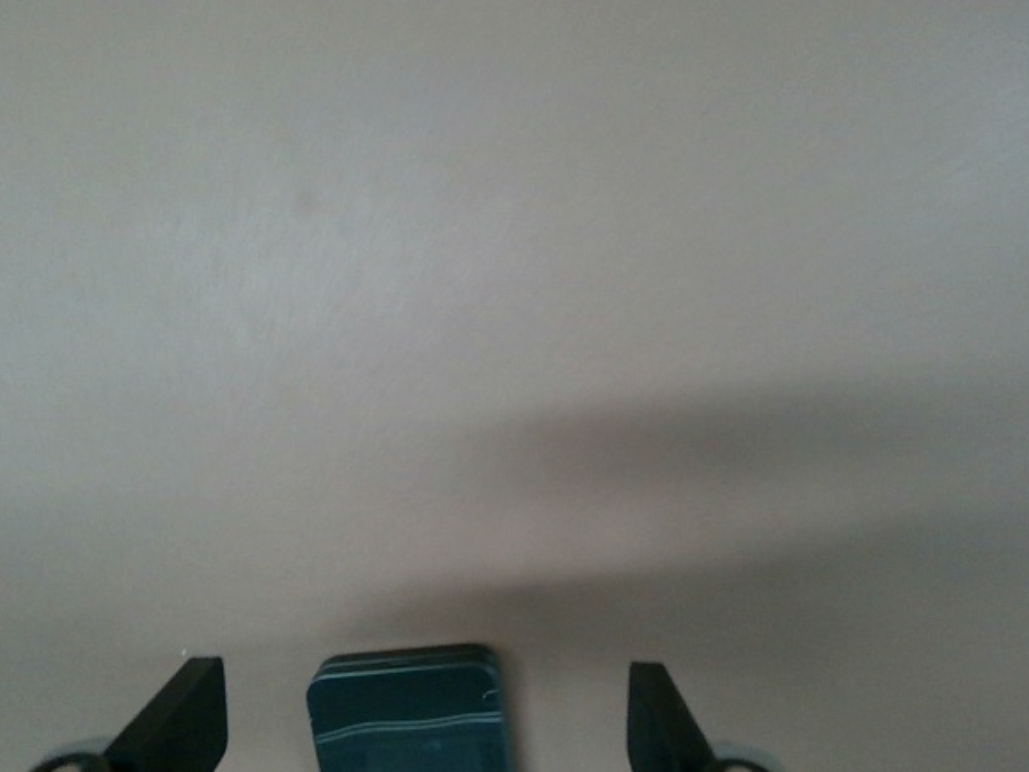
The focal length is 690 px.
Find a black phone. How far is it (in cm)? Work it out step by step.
Location: (412, 735)
Opposite edges: (320, 767), (510, 743)
Apparent size = √((510 − 320)² + (767 − 743)²) = 192 px
Actual size ≈ 7.1 cm
Distance = focal length × actual size / apparent size = 690 × 7.1 / 192 = 25.5 cm
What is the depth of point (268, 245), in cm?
24.5
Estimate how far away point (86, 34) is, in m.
0.241
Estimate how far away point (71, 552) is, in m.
0.266
